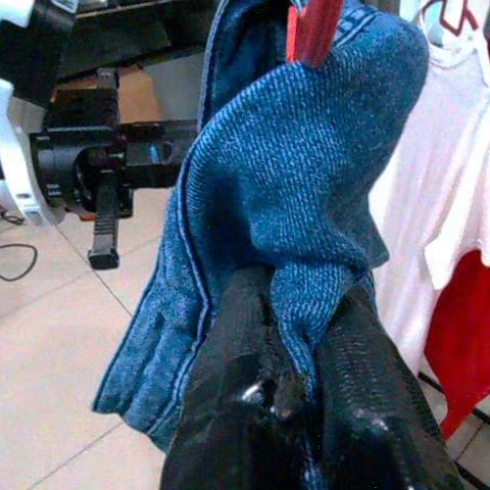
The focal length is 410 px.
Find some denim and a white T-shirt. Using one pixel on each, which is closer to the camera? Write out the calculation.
Denim: at (293, 145), depth: about 7.0 cm
White T-shirt: at (436, 194), depth: about 54.2 cm
Comparison: 7.0 < 54.2
Closer to the camera: denim
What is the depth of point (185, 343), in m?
0.113
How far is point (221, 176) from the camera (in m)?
0.078
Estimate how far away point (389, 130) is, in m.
0.077
